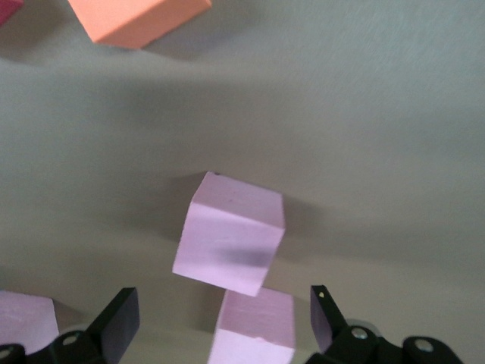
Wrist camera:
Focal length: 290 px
- If you subtract the horizontal image position of the orange block seen at (120, 23) from that of the pink block seen at (233, 233), measured from the left edge, is the result positive?
- yes
- To bring the camera into contact with one of the pink matte foam cube seen at (255, 330) or the orange block seen at (120, 23), which needs more travel?
- the pink matte foam cube
- If the pink matte foam cube seen at (255, 330) were in the middle of the frame, which direction, left or right, would the camera turn to put the orange block seen at (120, 23) there instead?
- left
